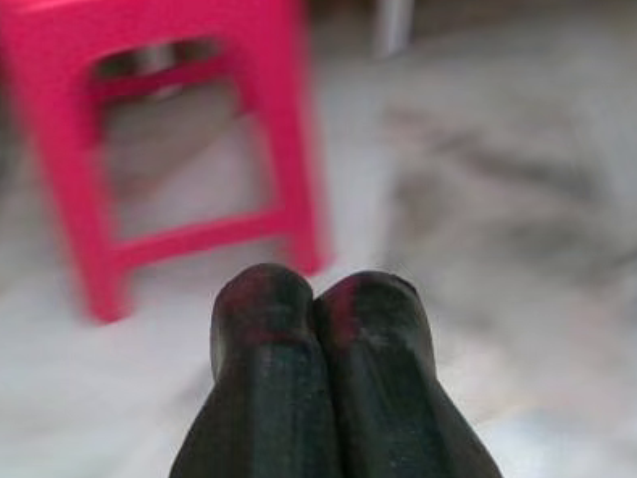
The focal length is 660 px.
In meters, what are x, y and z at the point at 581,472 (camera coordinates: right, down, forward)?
(0.299, 0.267, 0.769)

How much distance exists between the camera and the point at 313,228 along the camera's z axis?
0.833 metres

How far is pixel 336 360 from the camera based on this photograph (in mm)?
76

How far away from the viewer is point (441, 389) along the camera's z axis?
0.072m

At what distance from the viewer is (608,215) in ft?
3.231

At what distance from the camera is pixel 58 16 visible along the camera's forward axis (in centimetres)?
54.7

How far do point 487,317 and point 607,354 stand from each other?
0.493 feet

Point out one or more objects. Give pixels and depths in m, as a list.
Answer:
- red stool (129, 33): 0.577 m

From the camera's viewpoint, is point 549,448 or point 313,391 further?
point 549,448

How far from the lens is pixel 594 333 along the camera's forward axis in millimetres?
868

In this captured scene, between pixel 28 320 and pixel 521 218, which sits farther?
pixel 521 218

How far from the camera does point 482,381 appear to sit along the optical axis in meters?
0.822

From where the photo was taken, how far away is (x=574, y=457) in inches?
30.62

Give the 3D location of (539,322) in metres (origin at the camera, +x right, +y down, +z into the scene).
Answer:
(0.283, 0.107, 0.874)

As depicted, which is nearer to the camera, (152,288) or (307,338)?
(307,338)

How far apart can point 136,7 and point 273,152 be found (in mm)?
235

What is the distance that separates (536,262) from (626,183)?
216 millimetres

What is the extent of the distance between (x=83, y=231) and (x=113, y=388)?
0.676 ft
